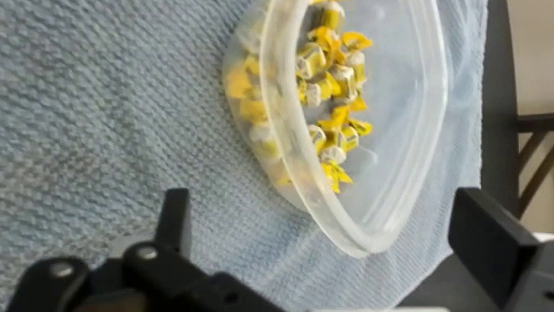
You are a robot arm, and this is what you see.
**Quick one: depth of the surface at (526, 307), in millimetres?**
Roughly 93 millimetres.

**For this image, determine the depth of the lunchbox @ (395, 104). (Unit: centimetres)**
Roughly 41.5 centimetres.

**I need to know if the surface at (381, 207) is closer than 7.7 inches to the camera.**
No.

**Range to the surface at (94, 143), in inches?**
Roughly 7.3 inches.

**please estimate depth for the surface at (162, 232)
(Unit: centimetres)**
Roughly 12.6 centimetres.

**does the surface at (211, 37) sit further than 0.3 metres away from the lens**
No.

